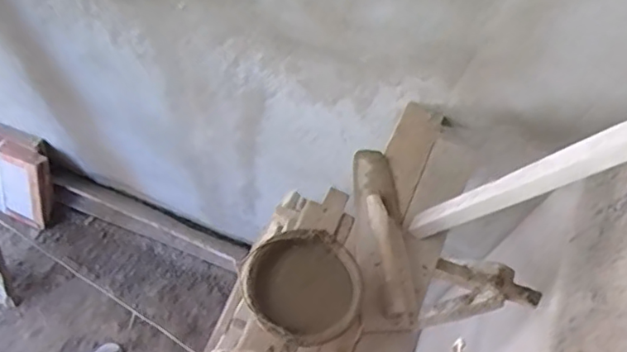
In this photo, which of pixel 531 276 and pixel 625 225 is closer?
pixel 625 225

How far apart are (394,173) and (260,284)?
54.1 cm

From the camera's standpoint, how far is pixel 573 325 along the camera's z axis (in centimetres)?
131.3

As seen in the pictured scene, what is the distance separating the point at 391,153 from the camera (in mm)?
1719

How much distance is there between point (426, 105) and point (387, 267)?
1.796 feet

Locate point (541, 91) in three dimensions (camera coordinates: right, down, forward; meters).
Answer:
(0.594, -0.221, 1.529)

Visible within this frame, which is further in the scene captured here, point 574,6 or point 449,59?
point 449,59

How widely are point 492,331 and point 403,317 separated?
560 millimetres

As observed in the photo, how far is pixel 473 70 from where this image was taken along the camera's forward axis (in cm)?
152.9

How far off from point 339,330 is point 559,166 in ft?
1.92

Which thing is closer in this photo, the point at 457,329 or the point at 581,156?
the point at 581,156

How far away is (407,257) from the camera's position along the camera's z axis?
150.0cm

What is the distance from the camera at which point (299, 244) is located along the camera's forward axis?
1.35 metres

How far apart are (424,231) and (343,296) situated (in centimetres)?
27.7

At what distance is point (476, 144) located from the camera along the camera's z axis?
1851mm

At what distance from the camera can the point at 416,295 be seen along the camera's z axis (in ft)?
4.81

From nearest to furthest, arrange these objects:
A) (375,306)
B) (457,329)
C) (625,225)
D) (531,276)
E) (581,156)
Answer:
(581,156) < (625,225) < (375,306) < (531,276) < (457,329)

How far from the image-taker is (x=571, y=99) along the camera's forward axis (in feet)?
4.96

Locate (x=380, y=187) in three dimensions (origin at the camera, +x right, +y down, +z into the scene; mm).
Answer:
(179, 32, 1575)

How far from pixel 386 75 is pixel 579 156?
0.83m

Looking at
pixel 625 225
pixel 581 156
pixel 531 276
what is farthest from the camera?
pixel 531 276

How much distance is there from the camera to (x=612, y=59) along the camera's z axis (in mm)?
1347

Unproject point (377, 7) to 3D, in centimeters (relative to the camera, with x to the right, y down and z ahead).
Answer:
(17.1, -45.1, 156.3)
